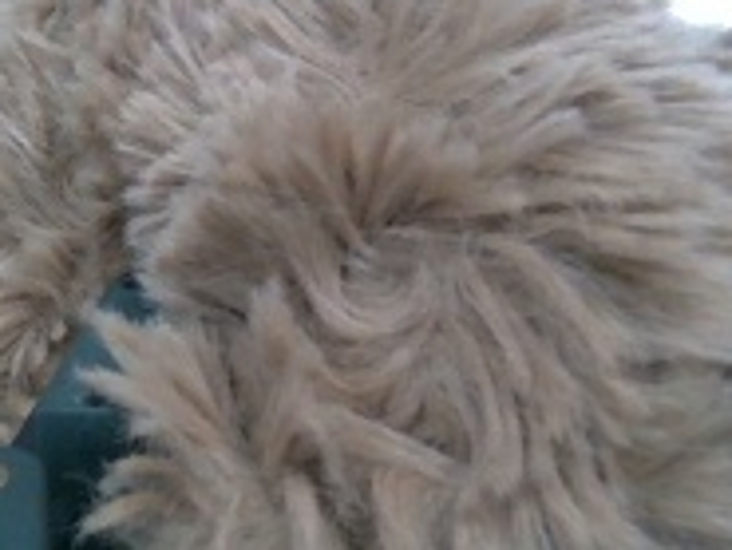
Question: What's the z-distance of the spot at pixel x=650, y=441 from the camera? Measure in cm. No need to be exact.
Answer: 7

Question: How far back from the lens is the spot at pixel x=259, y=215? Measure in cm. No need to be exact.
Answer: 8

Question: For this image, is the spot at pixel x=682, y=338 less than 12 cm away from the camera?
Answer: Yep.

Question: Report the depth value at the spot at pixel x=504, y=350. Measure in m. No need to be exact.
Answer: 0.07

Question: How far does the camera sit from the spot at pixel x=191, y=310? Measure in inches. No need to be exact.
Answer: 3

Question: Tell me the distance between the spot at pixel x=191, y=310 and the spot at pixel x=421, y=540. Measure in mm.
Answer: 28

